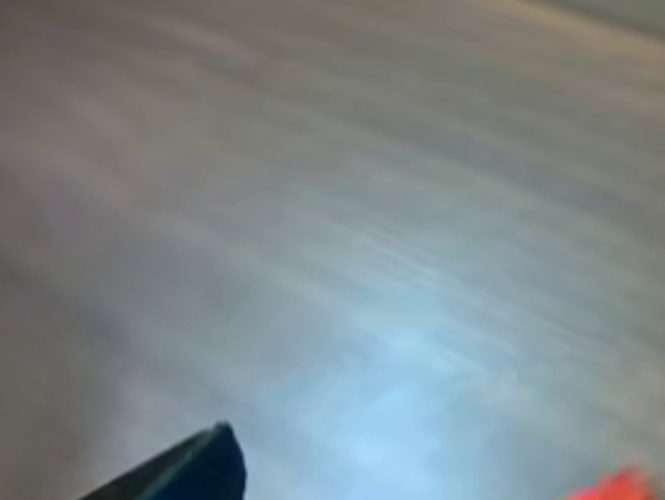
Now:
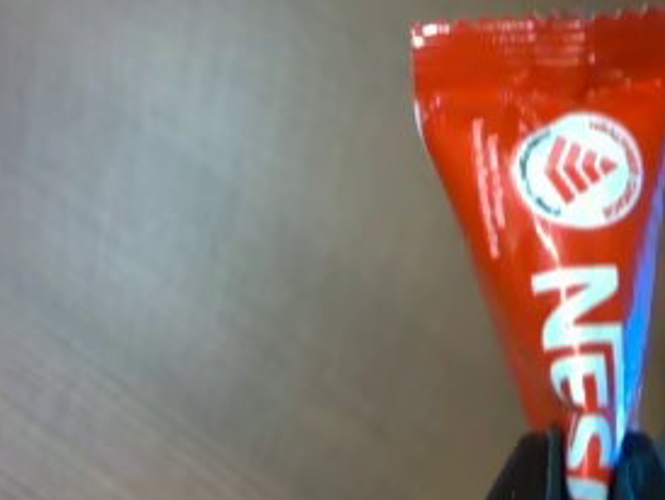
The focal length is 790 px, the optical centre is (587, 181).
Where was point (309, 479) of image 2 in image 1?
out of view
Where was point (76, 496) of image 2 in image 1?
out of view
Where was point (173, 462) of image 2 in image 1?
out of view
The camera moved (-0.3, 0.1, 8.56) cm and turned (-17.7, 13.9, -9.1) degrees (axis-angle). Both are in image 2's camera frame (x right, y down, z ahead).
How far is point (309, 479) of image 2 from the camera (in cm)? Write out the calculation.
Match in image 1: out of view, so can't triangulate
Depth by eye ≈ 17.0 cm
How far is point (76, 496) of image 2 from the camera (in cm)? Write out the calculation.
Match in image 1: out of view, so can't triangulate
Depth by eye ≈ 16.5 cm
